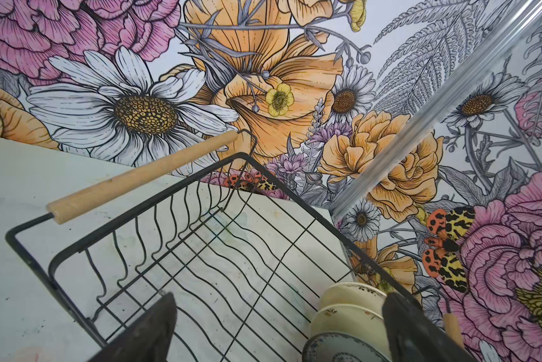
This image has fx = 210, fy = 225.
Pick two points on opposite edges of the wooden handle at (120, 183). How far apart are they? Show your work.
Actual span: about 23.8 cm
Opposite edges: (53, 214), (236, 132)
Apparent span = sqrt((236 - 53)^2 + (214 - 132)^2) = 201 px
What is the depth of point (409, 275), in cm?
49.3
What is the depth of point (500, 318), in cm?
35.5
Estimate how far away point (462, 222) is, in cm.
42.3
